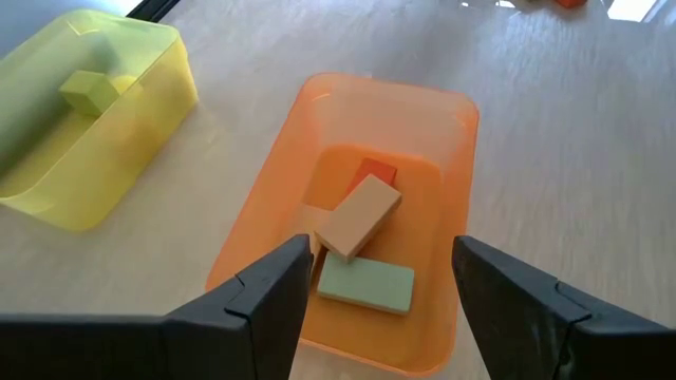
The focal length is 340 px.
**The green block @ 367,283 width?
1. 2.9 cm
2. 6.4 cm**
1. 2.9 cm

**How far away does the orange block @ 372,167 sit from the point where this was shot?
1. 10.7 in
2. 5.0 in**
1. 10.7 in

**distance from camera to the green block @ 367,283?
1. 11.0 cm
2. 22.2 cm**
2. 22.2 cm

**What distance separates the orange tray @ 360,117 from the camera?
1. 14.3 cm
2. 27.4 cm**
2. 27.4 cm

